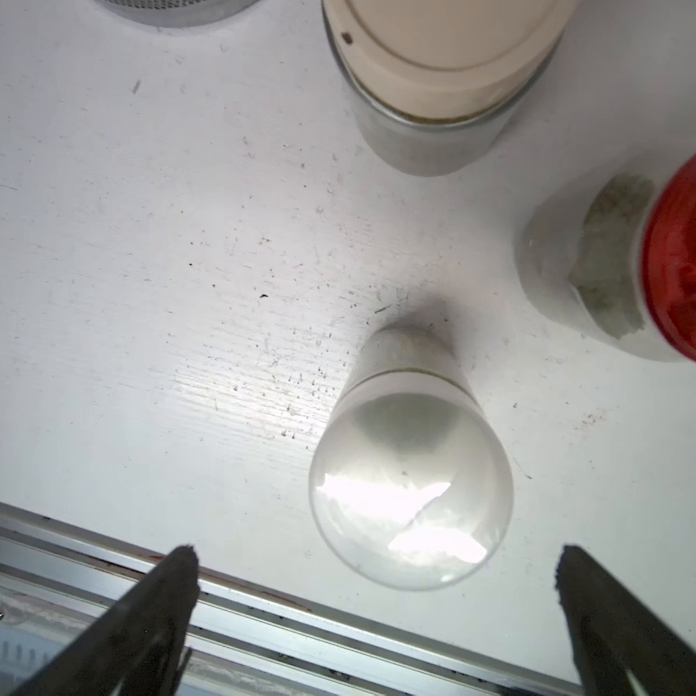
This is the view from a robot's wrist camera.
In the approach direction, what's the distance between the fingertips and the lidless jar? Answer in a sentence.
That'd be 1.0 inches.
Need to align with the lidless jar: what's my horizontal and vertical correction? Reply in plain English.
0.4 inches to the right and 0.1 inches up to line up with the lidless jar.
